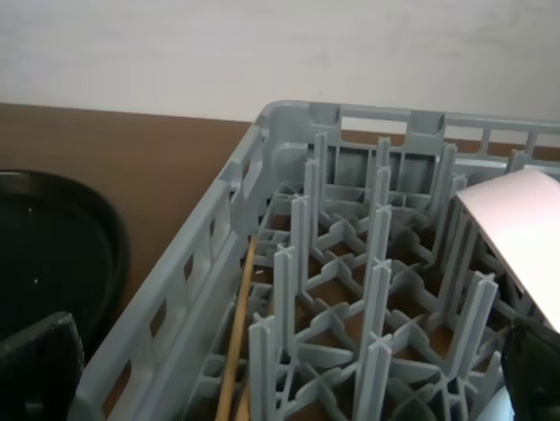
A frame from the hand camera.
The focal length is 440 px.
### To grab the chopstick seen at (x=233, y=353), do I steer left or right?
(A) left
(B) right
(A) left

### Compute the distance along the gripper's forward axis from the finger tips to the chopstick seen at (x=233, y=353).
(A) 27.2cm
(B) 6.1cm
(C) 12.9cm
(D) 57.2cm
(C) 12.9cm

